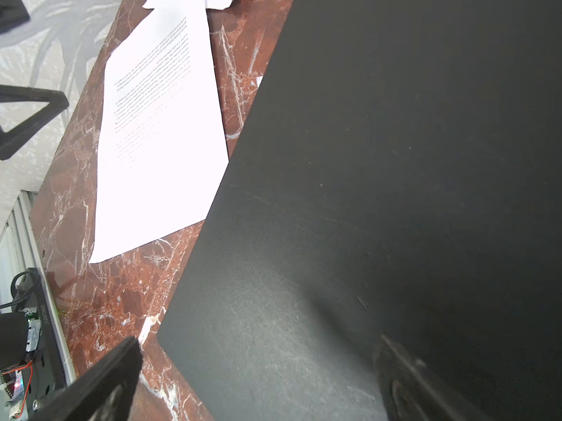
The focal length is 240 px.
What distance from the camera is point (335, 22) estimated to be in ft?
0.568

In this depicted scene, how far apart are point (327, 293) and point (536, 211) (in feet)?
0.314

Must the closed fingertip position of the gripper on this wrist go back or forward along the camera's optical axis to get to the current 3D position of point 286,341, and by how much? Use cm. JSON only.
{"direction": "forward", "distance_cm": 5.2}

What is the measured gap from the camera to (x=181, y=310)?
0.185 meters

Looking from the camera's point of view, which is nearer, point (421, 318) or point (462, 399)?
point (462, 399)

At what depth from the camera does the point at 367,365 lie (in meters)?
0.125

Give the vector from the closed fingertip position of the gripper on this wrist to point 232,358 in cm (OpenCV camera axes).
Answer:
(-2.2, 4.3, 6.5)

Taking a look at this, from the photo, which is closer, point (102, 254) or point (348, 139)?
point (348, 139)

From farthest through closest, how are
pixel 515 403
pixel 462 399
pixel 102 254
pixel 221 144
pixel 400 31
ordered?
pixel 102 254 > pixel 221 144 > pixel 400 31 > pixel 515 403 > pixel 462 399

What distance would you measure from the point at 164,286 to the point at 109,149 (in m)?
0.210

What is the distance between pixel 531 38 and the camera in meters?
0.124

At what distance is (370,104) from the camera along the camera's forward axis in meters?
0.150

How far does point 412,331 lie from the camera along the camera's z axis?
4.75 inches

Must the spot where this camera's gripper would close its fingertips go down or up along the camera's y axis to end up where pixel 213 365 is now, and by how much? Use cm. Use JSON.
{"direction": "down", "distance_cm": 5.2}

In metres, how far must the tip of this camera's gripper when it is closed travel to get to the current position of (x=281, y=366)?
0.063

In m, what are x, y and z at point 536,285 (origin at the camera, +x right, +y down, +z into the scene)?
(0.101, 0.028, 0.107)

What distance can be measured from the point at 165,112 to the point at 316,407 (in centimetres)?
27.7

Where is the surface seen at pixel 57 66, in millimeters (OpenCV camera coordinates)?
(-417, -252, 398)

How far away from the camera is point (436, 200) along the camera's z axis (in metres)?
0.127

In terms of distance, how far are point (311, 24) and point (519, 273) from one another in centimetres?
18.8

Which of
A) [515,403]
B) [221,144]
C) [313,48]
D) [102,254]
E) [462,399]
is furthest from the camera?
[102,254]

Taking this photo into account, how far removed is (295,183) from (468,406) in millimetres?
122

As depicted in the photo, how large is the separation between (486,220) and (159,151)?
26.1 centimetres

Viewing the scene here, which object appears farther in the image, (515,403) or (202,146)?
(202,146)

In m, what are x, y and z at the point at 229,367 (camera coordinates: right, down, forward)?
(-0.036, 0.100, 0.157)

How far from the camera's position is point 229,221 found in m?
0.180

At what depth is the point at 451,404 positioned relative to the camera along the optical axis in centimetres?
6.5
